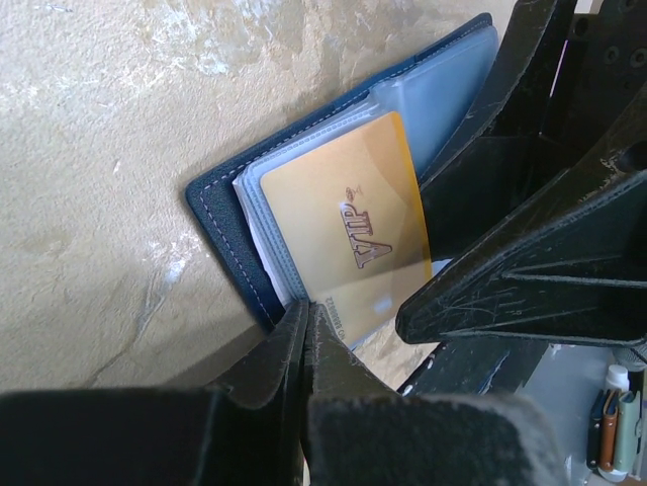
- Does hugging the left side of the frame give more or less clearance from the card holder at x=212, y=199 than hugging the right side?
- Less
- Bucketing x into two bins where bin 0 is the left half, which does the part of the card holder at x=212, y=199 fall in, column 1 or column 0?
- Column 0
